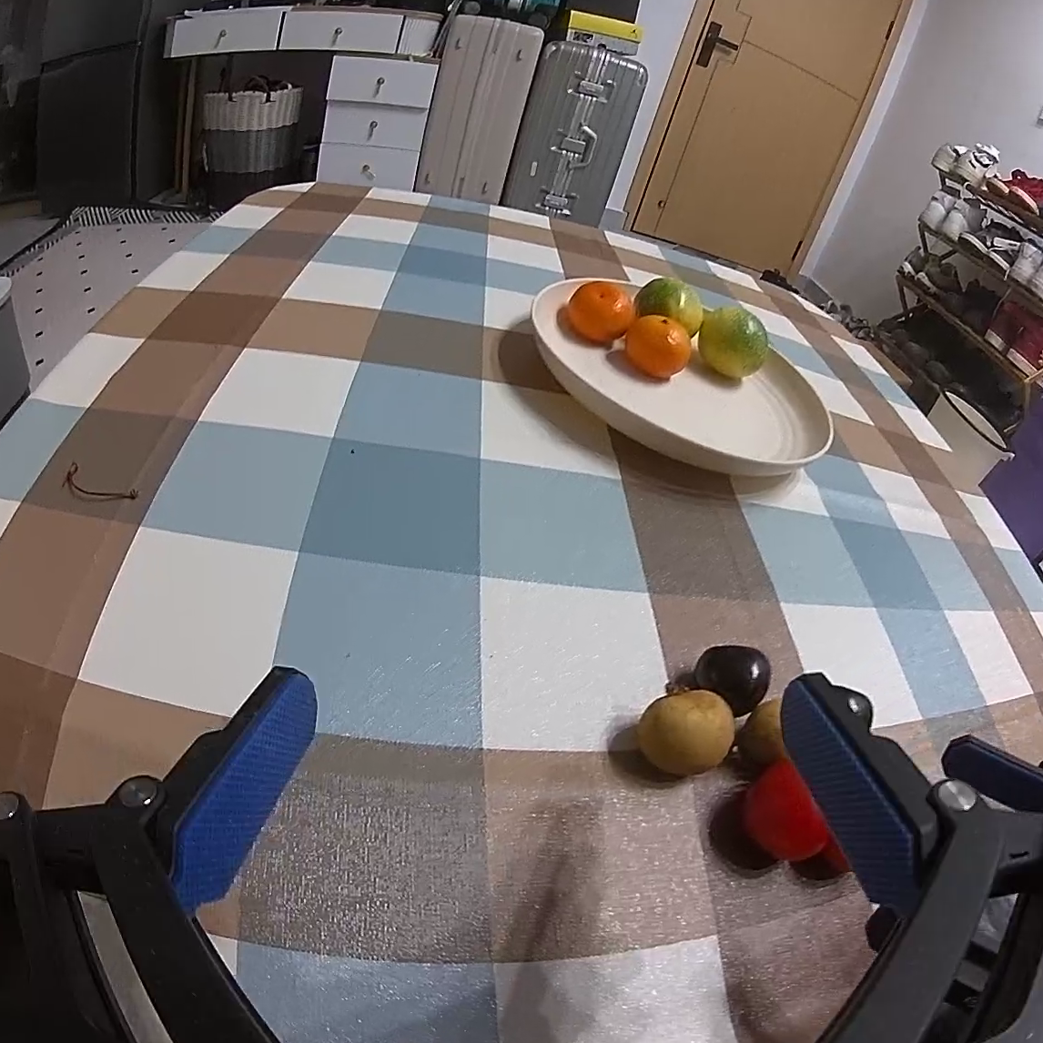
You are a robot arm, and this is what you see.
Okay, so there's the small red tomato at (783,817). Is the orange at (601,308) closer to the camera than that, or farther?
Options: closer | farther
farther
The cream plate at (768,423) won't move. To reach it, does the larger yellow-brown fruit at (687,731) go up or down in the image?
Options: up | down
up
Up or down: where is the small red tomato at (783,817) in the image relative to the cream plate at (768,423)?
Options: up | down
down
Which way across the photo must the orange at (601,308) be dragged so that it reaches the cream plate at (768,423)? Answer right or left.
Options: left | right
right
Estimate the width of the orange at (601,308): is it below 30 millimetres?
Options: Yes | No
No
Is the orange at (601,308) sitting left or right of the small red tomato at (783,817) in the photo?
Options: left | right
left
